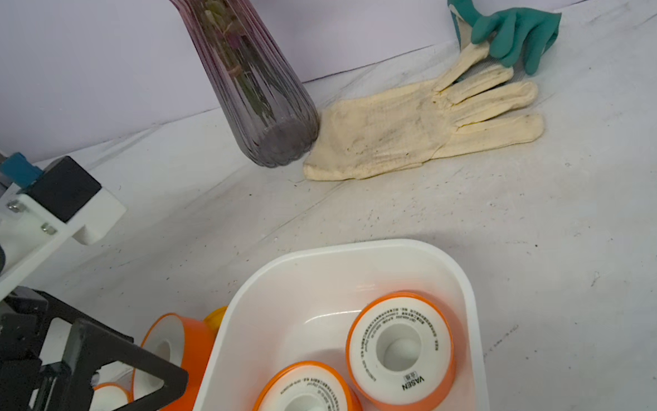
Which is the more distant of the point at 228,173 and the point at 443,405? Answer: the point at 228,173
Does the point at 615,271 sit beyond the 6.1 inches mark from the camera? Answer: yes
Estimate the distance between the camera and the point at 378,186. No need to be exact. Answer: 15 inches
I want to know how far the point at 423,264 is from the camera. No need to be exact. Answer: 9 inches
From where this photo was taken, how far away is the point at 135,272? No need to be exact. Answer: 17 inches
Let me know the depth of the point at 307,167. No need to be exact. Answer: 16 inches
